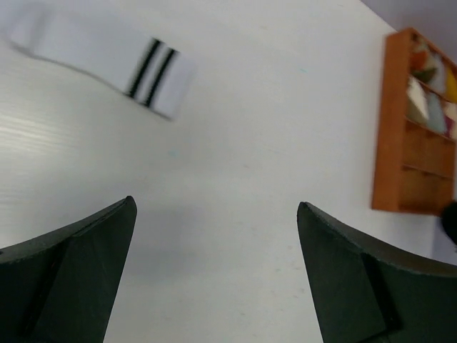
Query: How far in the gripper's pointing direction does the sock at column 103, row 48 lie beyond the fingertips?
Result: About 18.2 cm
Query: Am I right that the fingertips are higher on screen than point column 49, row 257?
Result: Yes
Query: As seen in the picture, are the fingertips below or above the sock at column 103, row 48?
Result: Below
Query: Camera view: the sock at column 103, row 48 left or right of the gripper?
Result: Left
